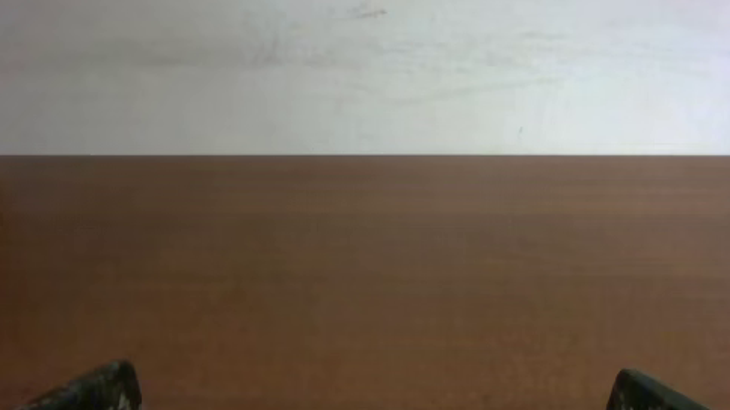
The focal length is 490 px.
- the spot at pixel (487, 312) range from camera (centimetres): 35.9
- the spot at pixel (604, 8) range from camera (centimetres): 52.3
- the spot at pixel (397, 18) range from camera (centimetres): 54.9
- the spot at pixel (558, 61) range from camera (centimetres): 55.4
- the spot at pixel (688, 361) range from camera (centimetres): 30.8
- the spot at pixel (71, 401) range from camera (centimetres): 7.4
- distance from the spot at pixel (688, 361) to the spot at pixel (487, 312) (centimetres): 13.3
